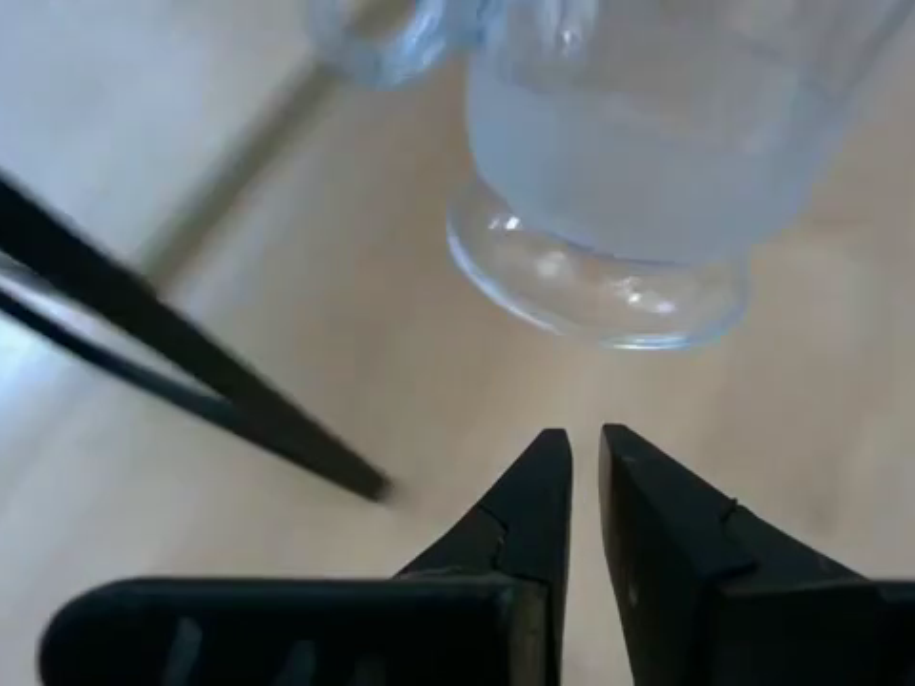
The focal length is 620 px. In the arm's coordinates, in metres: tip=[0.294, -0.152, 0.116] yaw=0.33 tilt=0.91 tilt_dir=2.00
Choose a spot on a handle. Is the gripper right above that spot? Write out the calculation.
Handle: pixel (382, 63)
Spot straight below the gripper: (588, 593)
Gap right in the image ≈ -0.109 m
Gap up in the image ≈ 0.318 m
Image right, in the arm's axes = (cos(yaw), sin(yaw)) = (cos(0.33), sin(0.33)) = (0.946, 0.324)
Image up, in the arm's axes = (-sin(yaw), cos(yaw)) = (-0.324, 0.946)
Move = gap right × image right + gap up × image up = -0.109 × (0.946, 0.324) + 0.318 × (-0.324, 0.946) = (-0.206, 0.266) m
New position = tip + move = (0.294, -0.152) + (-0.206, 0.266) = (0.088, 0.114) m
Distance to move = √((-0.206)² + 0.266²) = 0.336 m
Lined up (within 0.02 m)? 0.336 ≥ 0.02, so no
